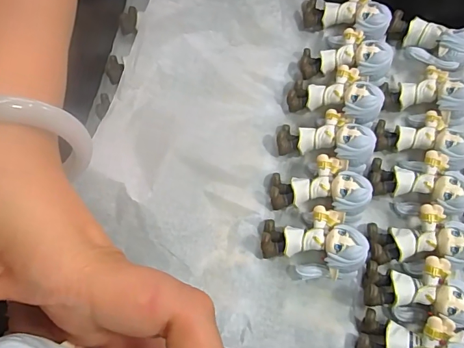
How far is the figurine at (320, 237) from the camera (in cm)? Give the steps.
Edges: (260, 243), (369, 243)
True span ≈ 6.7 cm
Span in the image = 369 − 260 = 109 px
Focal length ≈ 410 px
Distance from the camera = focal length × true span ÷ span in the image = 410 × 6.7 ÷ 109 = 25.2 cm
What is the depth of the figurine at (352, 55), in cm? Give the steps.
Edges: (302, 53), (394, 55)
True span ≈ 6.7 cm
Span in the image = √((394 − 302)² + (55 − 53)²) = 92 px
Distance from the camera = focal length × true span ÷ span in the image = 410 × 6.7 ÷ 92 = 29.9 cm
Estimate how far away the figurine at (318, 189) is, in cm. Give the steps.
Edges: (269, 179), (373, 194)
True span ≈ 6.8 cm
Span in the image = √((373 − 269)² + (194 − 179)²) = 105 px
Distance from the camera = focal length × true span ÷ span in the image = 410 × 6.8 ÷ 105 = 26.6 cm
